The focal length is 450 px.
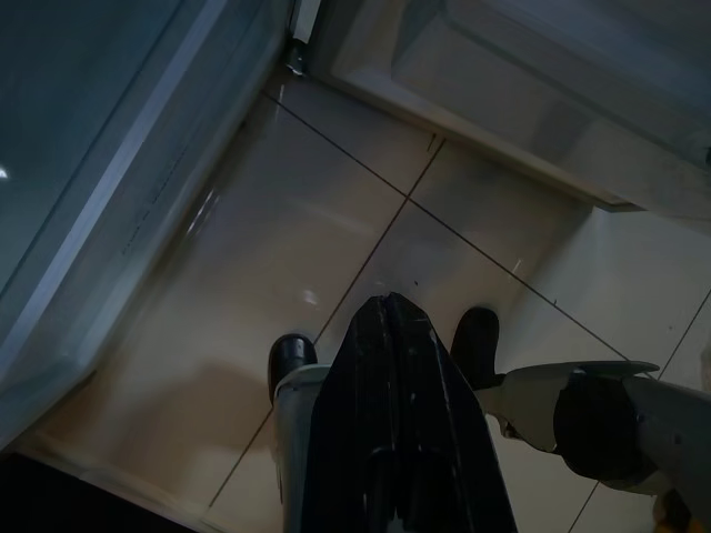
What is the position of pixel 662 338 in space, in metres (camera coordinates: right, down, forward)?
(0.550, 0.134, 0.816)

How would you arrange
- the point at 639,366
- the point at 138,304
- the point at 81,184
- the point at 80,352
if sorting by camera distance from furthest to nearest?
the point at 138,304
the point at 80,352
the point at 639,366
the point at 81,184

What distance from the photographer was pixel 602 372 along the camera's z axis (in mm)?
411

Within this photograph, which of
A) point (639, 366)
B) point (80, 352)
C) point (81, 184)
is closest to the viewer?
point (81, 184)

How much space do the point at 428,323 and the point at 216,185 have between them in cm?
61.1

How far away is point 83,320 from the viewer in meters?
0.514

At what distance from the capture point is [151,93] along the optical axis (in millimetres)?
328

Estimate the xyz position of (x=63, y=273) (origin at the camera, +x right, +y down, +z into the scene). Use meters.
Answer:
(-0.211, 0.007, 0.322)

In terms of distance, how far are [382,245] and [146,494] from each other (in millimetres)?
500

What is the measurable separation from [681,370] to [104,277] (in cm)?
95.2

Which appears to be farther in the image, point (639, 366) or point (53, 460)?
point (53, 460)

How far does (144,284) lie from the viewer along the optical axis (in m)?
0.634

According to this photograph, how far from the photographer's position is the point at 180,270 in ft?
2.113

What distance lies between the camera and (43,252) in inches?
12.65

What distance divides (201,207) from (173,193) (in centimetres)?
9.8

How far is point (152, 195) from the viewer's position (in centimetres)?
47.8

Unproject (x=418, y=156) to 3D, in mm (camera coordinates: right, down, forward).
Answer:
(92, -169, 704)

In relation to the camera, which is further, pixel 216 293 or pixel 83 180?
pixel 216 293

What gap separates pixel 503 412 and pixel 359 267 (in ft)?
0.948

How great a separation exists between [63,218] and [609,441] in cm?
45.1

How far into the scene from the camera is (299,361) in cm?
65.5

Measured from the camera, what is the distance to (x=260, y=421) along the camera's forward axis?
26.81 inches

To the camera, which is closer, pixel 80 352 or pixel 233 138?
pixel 80 352
